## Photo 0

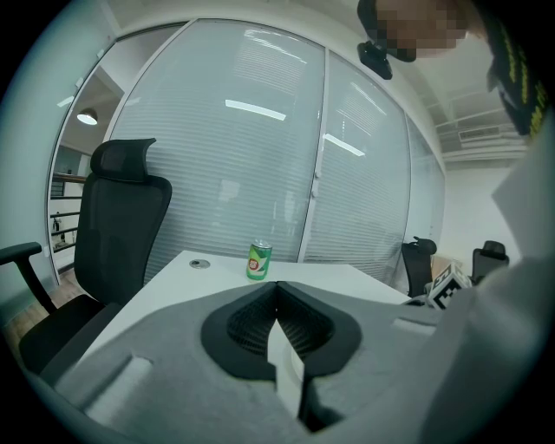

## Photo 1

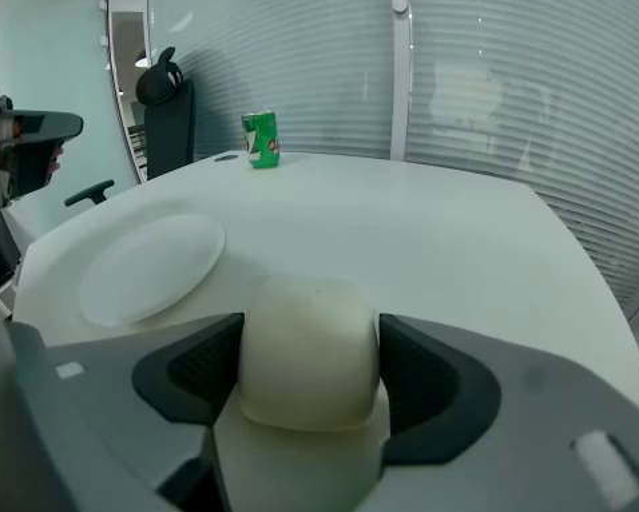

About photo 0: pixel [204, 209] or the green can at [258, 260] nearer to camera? The green can at [258, 260]
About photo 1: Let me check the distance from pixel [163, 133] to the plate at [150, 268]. 750mm
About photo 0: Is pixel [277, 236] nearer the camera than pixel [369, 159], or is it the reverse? Pixel [277, 236]
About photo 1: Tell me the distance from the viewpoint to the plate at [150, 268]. 156mm
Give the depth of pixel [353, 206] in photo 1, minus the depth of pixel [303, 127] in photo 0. -335mm
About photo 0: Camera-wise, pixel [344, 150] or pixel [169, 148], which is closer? Pixel [169, 148]
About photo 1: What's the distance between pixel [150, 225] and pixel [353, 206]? 257mm
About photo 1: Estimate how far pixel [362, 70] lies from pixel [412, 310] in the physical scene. 491mm
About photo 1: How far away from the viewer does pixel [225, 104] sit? 536mm
